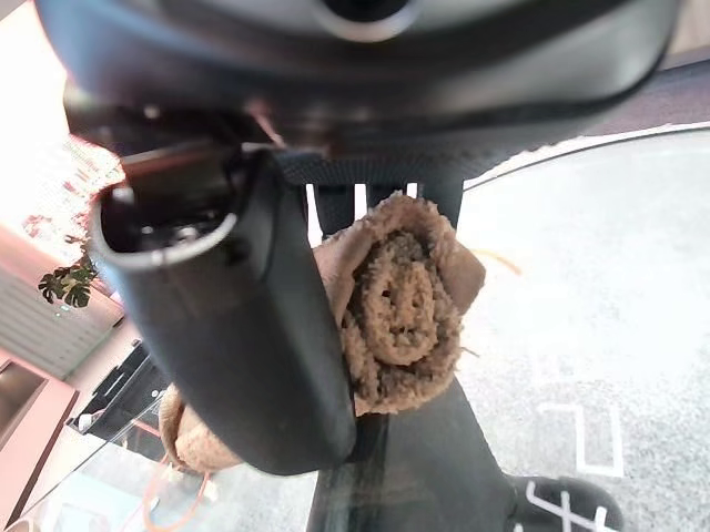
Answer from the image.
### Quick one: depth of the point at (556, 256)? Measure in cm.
19.0 cm

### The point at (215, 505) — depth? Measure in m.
0.229 m

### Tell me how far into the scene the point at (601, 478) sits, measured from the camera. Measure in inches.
4.7 in

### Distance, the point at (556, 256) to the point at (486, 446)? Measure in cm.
11.1 cm

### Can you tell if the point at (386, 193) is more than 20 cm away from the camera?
no

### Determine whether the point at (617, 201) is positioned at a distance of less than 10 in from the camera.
yes

